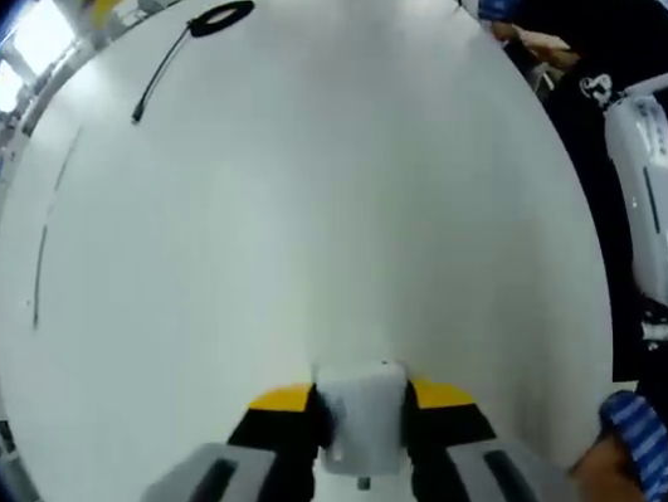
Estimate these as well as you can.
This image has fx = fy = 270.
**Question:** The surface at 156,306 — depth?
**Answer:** 14.2cm.

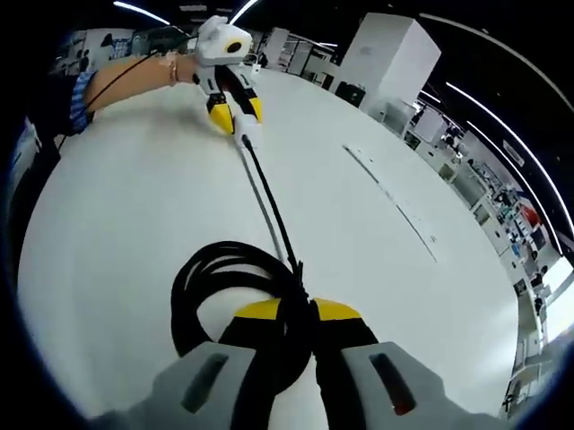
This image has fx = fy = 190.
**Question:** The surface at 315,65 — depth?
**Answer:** 473.7cm.

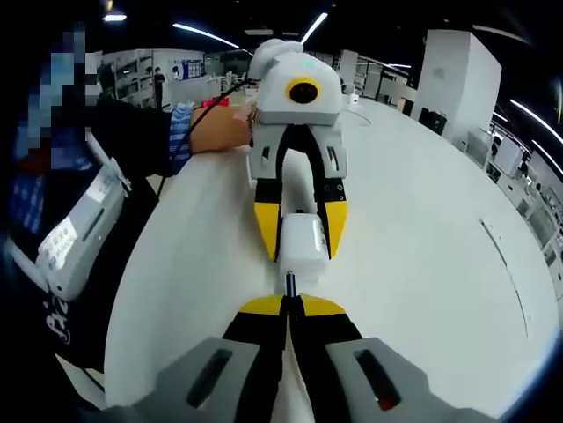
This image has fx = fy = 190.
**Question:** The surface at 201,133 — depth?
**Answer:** 28.4cm.

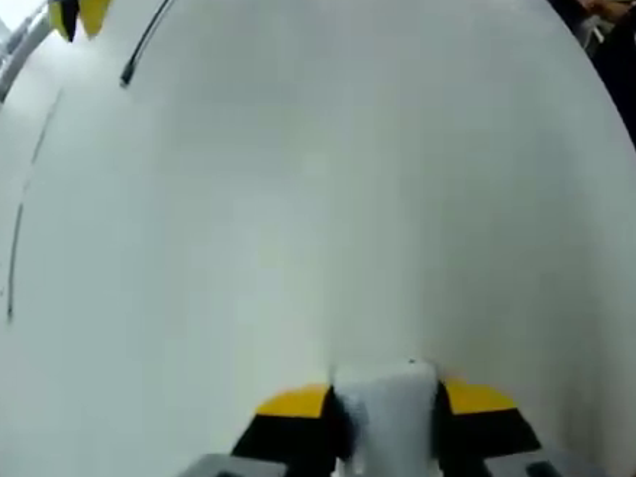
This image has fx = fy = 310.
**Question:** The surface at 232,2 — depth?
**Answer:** 21.8cm.

